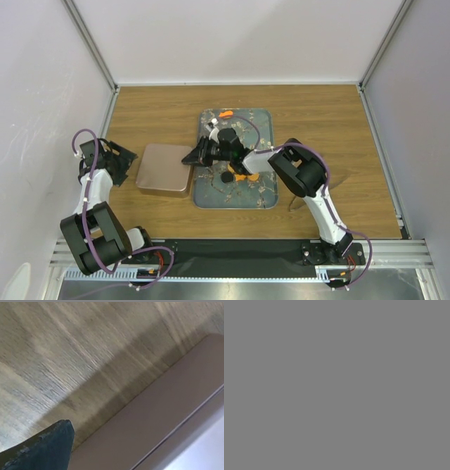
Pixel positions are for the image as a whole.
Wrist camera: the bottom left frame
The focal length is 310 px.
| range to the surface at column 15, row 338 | 0.176 m. |
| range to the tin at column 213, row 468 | 0.176 m. |
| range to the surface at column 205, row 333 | 0.227 m. |
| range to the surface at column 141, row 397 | 0.215 m. |
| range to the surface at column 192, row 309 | 0.215 m. |
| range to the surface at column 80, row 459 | 0.203 m. |
